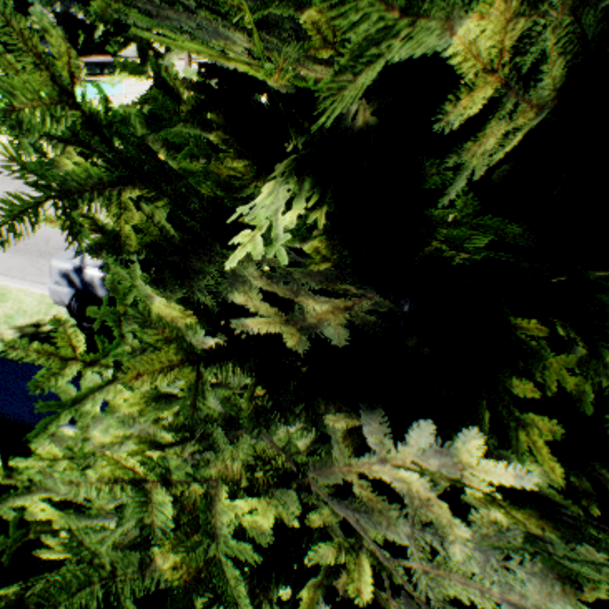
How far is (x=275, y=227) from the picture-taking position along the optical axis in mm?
1200

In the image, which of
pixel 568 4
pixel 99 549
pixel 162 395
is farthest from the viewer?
pixel 162 395

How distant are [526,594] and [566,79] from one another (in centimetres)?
128

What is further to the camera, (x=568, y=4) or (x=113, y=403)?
(x=113, y=403)

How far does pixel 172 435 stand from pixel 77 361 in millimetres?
930

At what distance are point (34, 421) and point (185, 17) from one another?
5882 millimetres

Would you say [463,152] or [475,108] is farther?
[463,152]

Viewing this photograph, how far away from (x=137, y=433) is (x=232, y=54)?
231 cm

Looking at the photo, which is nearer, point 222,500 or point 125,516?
point 222,500

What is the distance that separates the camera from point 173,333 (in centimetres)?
155

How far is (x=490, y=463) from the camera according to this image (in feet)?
5.63

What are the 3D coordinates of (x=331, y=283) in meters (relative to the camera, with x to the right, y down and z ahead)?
(0.08, -0.08, 1.88)

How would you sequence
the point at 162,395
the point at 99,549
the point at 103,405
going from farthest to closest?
the point at 103,405
the point at 162,395
the point at 99,549

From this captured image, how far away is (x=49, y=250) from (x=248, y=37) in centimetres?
1213

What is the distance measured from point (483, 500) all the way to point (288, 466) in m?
0.68

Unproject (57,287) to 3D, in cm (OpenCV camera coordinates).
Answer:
(-429, -30, 883)

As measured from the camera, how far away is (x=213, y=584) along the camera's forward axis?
1630mm

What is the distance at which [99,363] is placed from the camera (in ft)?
8.00

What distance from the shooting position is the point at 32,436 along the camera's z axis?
2489mm

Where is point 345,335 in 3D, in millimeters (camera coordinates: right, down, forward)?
(113, 83, 1686)

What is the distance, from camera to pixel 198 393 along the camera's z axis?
5.22 ft

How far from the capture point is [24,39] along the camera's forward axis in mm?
1200

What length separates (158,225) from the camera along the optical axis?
163cm
